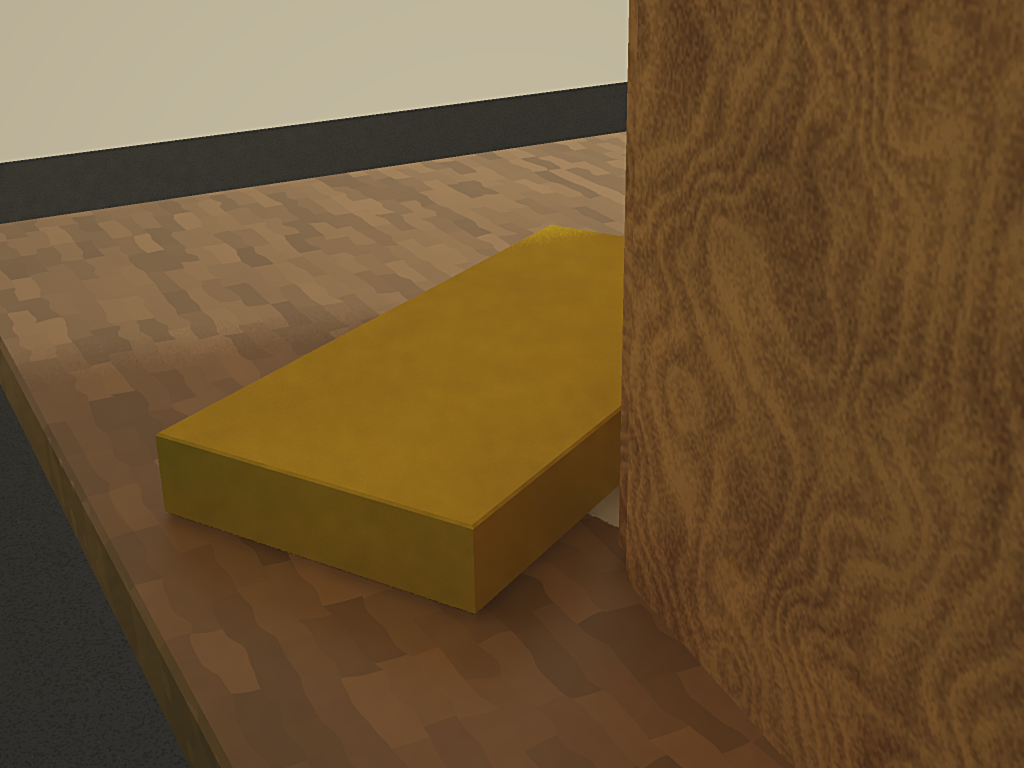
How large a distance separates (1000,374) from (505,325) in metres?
0.290

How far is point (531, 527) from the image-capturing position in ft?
1.325

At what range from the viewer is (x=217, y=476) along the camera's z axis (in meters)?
0.422

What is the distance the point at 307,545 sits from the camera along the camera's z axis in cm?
41.1

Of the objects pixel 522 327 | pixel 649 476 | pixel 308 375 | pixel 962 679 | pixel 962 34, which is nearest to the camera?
pixel 962 34

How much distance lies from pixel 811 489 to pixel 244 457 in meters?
0.186

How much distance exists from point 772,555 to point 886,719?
4.8 centimetres

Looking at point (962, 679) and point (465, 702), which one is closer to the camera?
point (962, 679)

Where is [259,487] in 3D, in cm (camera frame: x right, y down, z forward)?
(-7.6, 3.1, 41.3)

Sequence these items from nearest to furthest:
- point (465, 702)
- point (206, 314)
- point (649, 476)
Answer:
point (465, 702)
point (649, 476)
point (206, 314)

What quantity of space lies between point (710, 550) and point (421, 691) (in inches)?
3.26

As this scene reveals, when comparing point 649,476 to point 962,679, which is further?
point 649,476

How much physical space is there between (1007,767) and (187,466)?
10.44 inches

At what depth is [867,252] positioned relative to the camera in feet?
0.865

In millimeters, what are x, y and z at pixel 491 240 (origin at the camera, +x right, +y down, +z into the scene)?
(-10, -73, 698)

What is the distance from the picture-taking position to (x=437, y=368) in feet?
1.554

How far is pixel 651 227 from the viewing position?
349 mm

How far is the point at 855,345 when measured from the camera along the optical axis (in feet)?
0.894

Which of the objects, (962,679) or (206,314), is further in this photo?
(206,314)

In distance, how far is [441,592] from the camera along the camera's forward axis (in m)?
0.389

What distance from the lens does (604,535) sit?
426mm

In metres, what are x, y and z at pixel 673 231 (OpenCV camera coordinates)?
(0.040, -0.038, 0.338)

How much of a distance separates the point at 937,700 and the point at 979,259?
89mm
